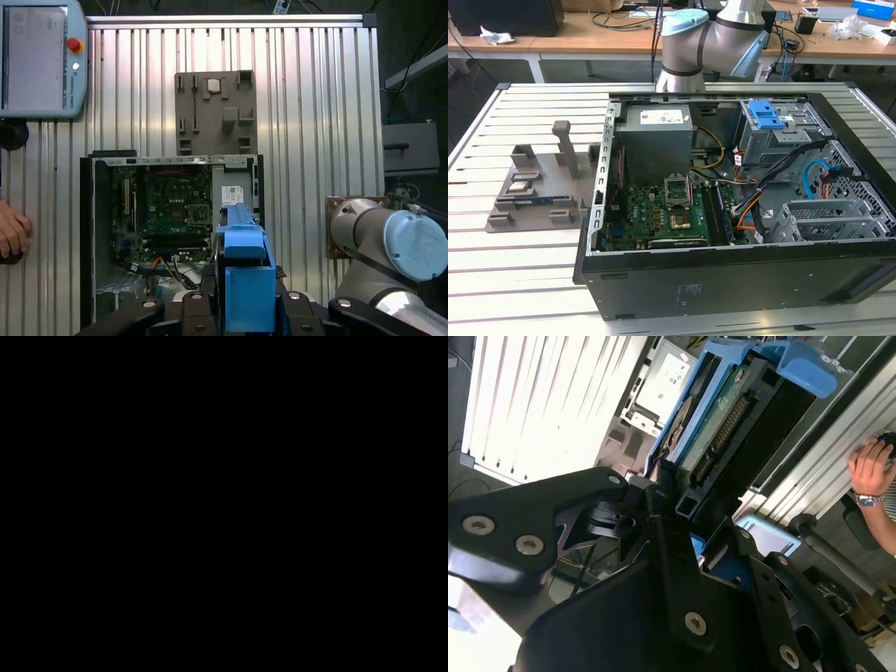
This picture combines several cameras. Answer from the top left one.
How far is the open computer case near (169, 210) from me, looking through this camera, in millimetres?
697 millimetres.

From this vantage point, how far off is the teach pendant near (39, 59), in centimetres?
68.6 centimetres.

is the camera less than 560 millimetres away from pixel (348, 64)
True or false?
False.

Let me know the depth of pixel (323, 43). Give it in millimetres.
744 millimetres.

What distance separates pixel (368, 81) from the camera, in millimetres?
741 millimetres.

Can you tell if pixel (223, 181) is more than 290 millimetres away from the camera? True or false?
True.

